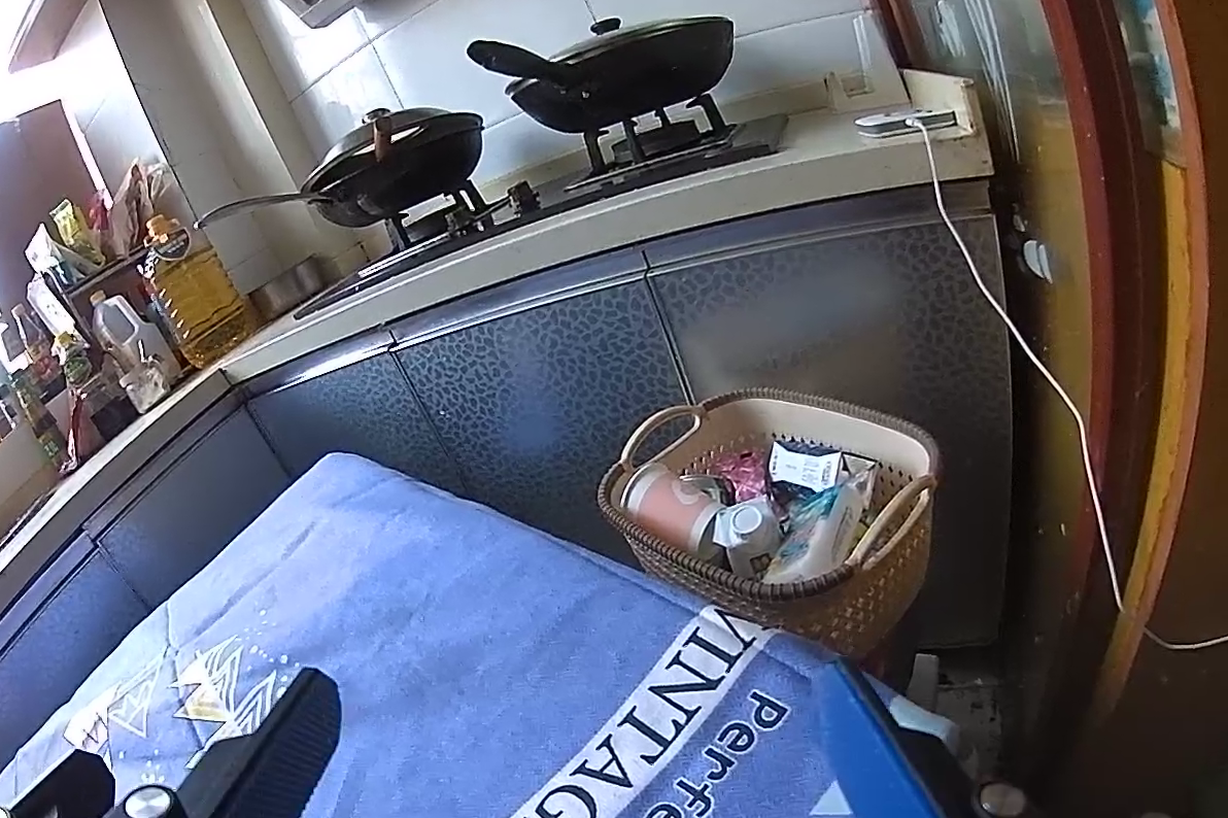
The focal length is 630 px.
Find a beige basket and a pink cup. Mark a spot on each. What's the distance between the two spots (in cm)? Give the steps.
Beige basket: pixel (846, 609), depth ≈ 42.9 cm
Pink cup: pixel (662, 502), depth ≈ 56.4 cm
Gap in the image plane ≈ 14.4 cm
Depth gap = 56.4 - 42.9 = 13.5 cm
Total distance = sqrt(gap in the image plane^2 + depth gap^2) = sqrt(14.4^2 + 13.5^2) = 19.7 cm
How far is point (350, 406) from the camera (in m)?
0.93
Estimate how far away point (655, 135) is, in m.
0.76
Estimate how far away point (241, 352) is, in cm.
96.8
